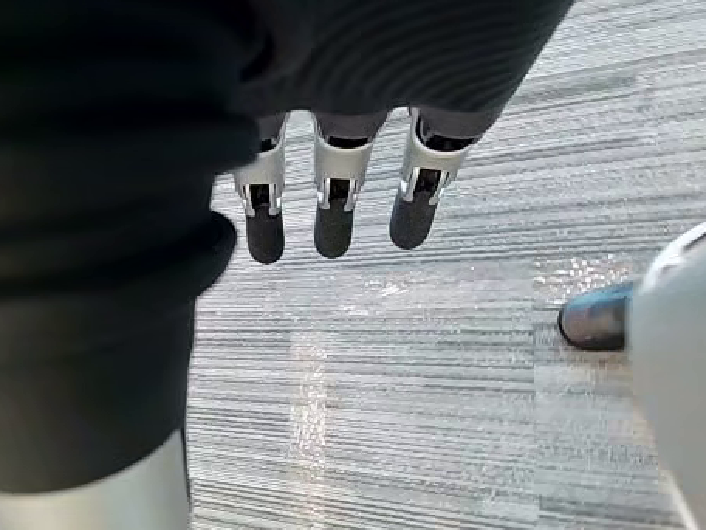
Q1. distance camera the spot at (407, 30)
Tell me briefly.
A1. The range from the camera to the spot at (407, 30) is 74mm.

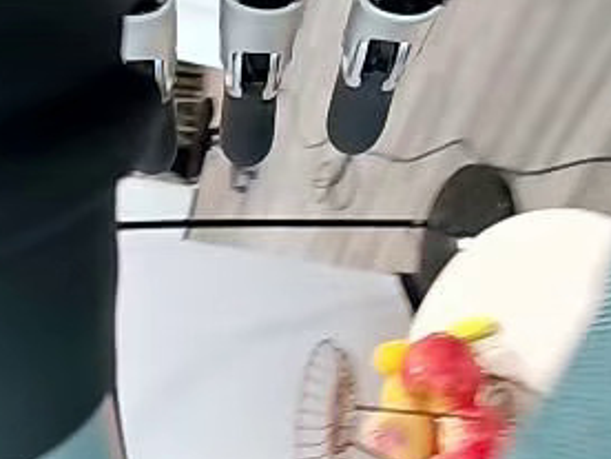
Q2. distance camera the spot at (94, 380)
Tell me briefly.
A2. The range from the camera to the spot at (94, 380) is 67mm.

